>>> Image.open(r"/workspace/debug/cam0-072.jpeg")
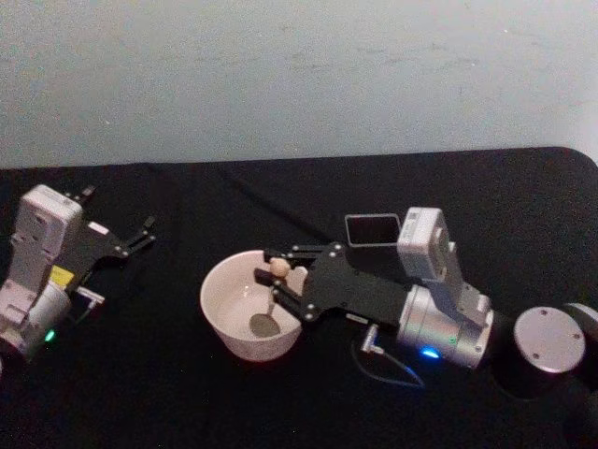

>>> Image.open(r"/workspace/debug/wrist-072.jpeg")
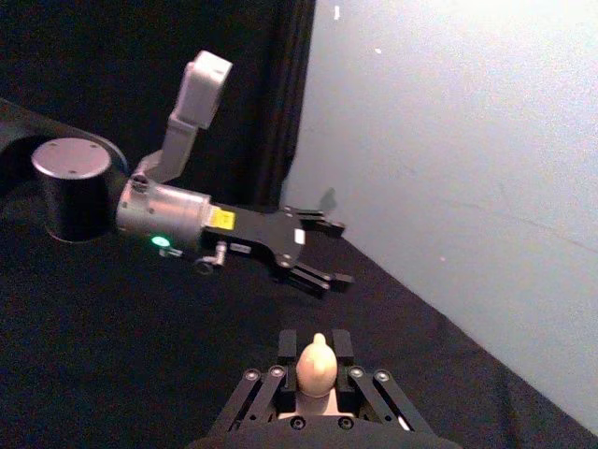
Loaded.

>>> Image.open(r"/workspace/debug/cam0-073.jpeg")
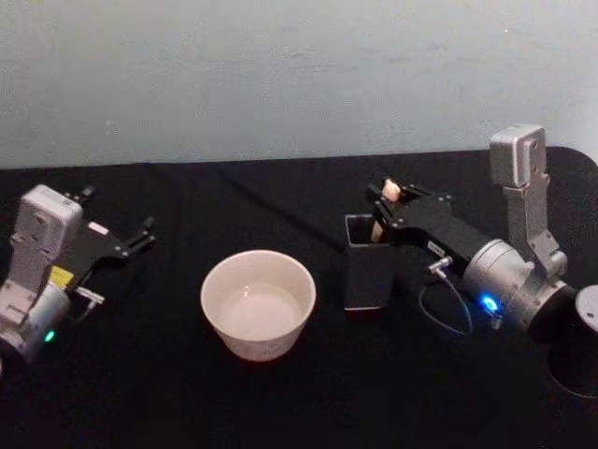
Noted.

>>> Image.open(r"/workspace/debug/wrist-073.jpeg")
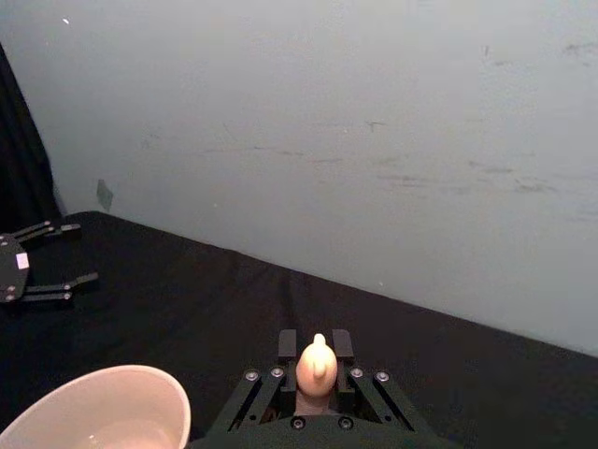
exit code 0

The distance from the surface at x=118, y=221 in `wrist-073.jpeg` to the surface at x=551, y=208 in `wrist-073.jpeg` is 0.74 m.
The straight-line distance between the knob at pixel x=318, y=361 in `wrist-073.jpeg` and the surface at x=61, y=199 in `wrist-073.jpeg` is 0.98 m.
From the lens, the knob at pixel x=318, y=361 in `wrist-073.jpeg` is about 0.14 m away.
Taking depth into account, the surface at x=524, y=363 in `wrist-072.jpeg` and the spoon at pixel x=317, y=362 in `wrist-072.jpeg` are 0.43 m apart.
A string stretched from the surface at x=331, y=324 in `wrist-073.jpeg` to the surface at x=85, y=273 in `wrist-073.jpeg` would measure 0.40 m.
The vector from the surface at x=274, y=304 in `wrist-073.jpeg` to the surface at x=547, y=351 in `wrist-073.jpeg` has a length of 0.30 m.
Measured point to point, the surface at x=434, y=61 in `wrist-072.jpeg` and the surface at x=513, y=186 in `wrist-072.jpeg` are 0.25 m apart.
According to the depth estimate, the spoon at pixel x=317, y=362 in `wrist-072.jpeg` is 0.14 m from the camera.
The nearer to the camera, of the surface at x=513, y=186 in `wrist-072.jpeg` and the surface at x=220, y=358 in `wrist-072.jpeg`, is the surface at x=220, y=358 in `wrist-072.jpeg`.
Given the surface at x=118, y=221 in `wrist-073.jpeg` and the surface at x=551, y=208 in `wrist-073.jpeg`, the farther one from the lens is the surface at x=118, y=221 in `wrist-073.jpeg`.
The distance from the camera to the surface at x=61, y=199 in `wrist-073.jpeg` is 0.91 m.
